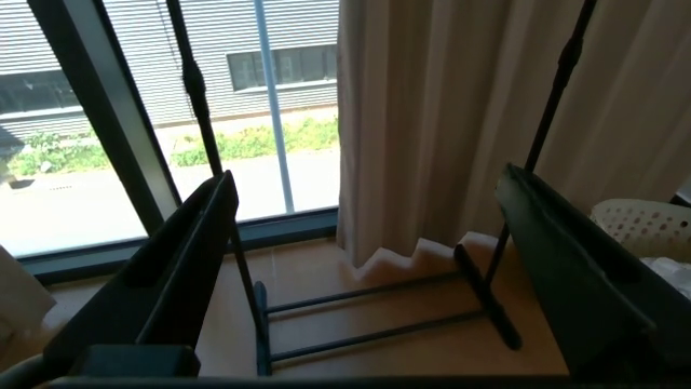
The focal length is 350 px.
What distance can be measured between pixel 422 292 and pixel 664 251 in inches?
33.88

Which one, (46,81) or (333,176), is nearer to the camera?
(46,81)

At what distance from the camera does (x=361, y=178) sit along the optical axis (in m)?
1.11

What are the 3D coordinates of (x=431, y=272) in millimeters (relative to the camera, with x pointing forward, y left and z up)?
(1473, -370, -318)

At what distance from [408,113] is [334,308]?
81.8 cm

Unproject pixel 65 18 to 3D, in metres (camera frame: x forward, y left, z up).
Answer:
(0.776, 0.622, 0.400)

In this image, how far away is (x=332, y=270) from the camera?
1.56 metres

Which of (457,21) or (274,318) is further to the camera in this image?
(274,318)

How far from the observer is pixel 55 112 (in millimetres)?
1053

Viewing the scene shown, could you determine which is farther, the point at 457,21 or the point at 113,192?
the point at 113,192

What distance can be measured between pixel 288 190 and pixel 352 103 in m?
0.61

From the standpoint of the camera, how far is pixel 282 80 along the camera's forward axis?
1190 mm

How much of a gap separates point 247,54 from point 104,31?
1.266 feet

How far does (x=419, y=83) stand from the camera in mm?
963

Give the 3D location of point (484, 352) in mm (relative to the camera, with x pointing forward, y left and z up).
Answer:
(1231, -498, -549)

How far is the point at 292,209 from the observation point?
1540 millimetres

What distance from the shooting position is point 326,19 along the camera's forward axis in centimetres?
111.9

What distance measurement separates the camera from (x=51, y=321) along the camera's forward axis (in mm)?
1228

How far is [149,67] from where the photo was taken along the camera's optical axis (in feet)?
3.48

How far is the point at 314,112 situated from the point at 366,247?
0.53m

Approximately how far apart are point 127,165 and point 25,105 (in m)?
0.35
